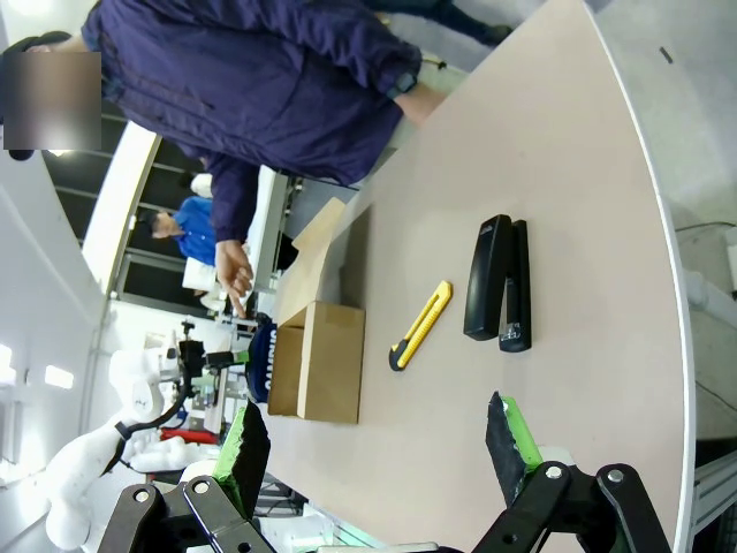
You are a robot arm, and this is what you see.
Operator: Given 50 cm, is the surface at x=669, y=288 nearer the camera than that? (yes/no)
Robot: yes
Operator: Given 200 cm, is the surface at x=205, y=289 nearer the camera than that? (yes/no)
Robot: no
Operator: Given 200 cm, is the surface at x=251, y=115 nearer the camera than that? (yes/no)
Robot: yes
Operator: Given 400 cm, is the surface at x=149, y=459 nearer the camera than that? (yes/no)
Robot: yes
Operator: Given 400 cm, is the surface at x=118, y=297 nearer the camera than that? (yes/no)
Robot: no
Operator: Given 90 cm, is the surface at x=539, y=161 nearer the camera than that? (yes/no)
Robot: yes
